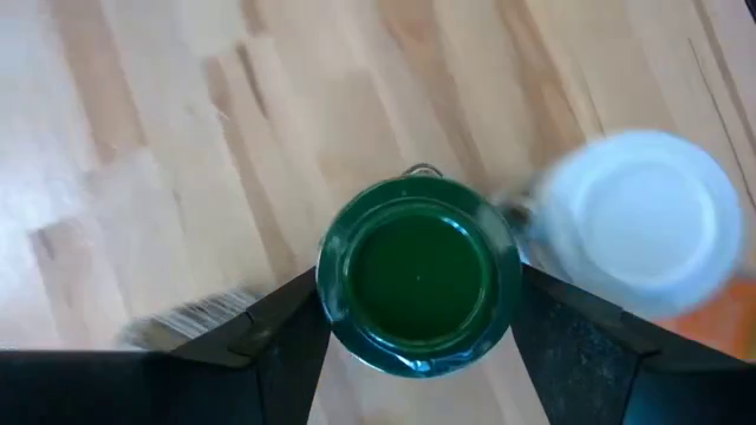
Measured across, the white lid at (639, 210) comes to 0.045 m.
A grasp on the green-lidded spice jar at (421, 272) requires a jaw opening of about 0.043 m.
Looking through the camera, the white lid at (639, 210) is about 0.093 m away.
